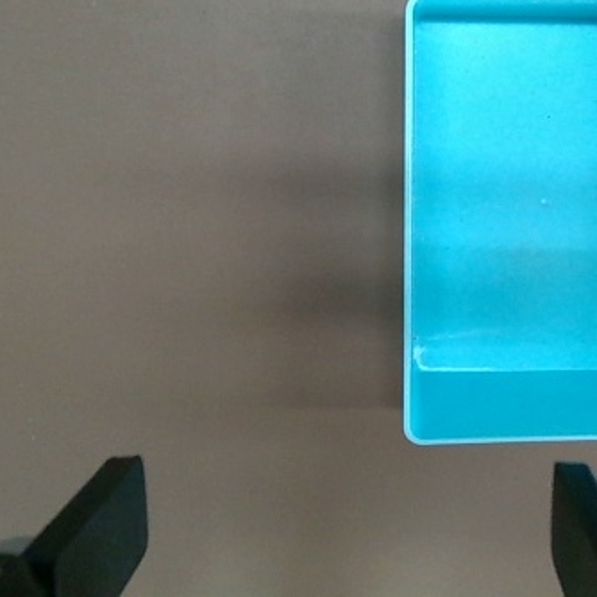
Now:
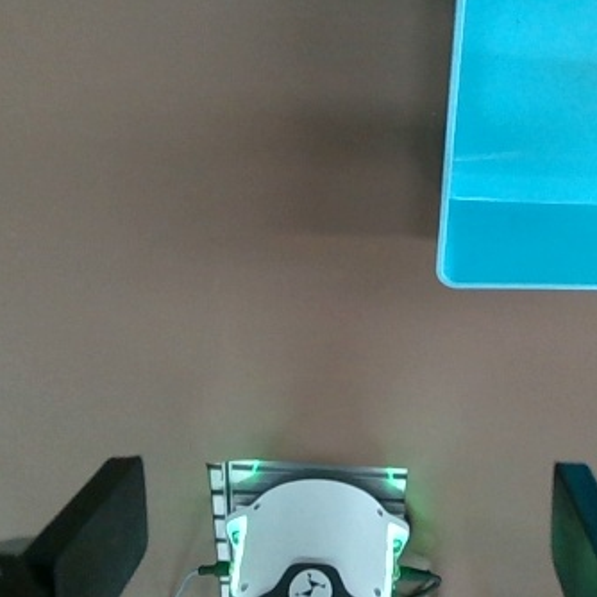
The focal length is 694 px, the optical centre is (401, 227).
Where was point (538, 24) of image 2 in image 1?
[478, 221]
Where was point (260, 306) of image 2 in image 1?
[249, 481]
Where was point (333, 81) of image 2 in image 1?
[313, 274]
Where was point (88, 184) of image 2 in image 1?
[101, 371]
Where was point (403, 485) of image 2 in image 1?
out of view
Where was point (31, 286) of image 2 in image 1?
[39, 470]
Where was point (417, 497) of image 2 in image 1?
out of view
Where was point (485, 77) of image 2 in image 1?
[438, 266]
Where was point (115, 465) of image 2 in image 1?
on the gripper
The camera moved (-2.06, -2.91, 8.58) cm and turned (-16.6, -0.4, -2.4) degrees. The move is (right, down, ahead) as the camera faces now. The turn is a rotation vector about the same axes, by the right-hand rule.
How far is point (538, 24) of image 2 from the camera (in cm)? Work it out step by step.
Same point in image 1: (478, 221)
Lens distortion: small
Without the rotation = (478, 221) rotated by (16.6, 0.4, 2.4) degrees = (491, 17)
Shift in x = 491 - 538 = -47 px
Pixels from centre = 491 - 401 = 90 px
Depth = (focal length * move right - pixels from centre * move ahead) / shift = (694 * (-2.06) - 90 * 8.58) / (-47) = (-1429.64 - 772.2) / (-47) = -2201.84 / (-47) = 46.8 cm
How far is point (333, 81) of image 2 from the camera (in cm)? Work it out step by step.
Same point in image 1: (313, 274)
Lens distortion: small
Without the rotation = (313, 274) rotated by (16.6, 0.4, 2.4) degrees = (318, 67)
Shift in x = 318 - 333 = -15 px
Pixels from centre = 318 - 401 = -83 px
Depth = (focal length * move right - pixels from centre * move ahead) / shift = (694 * (-2.06) - (-83) * 8.58) / (-15) = (-1429.64 - (-712.14)) / (-15) = -717.5 / (-15) = 47.8 cm
